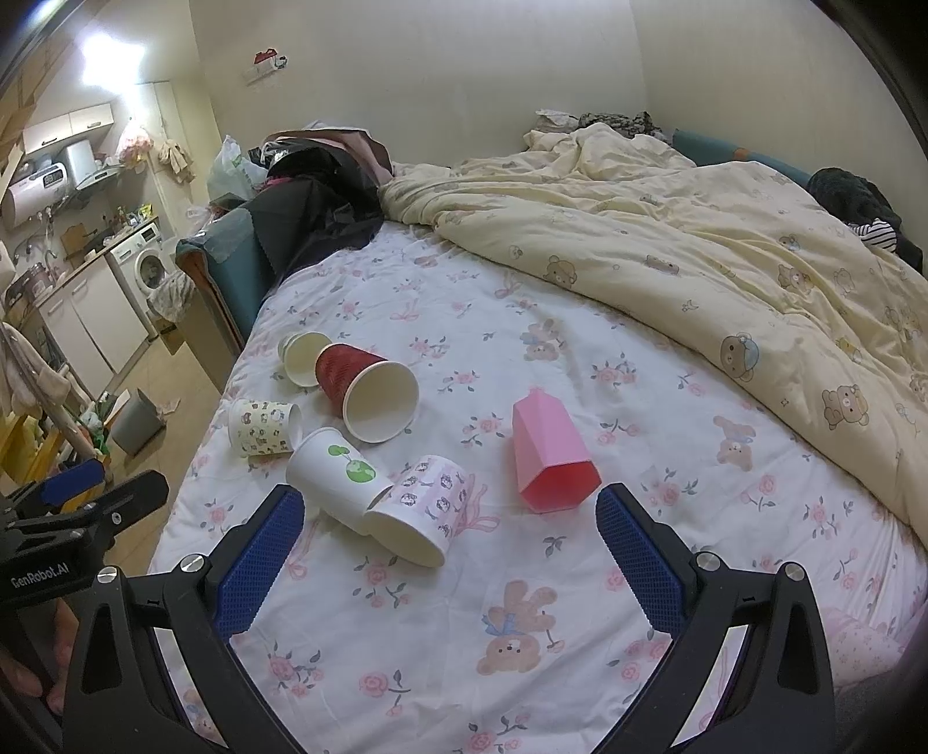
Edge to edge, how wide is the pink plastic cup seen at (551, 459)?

about 2.2 inches

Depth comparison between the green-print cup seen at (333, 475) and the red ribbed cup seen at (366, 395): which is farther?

the red ribbed cup

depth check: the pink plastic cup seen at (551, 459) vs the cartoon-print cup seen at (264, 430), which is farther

the cartoon-print cup

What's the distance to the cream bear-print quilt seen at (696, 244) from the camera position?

about 17.5 inches

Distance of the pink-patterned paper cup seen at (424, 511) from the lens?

about 9.3 inches

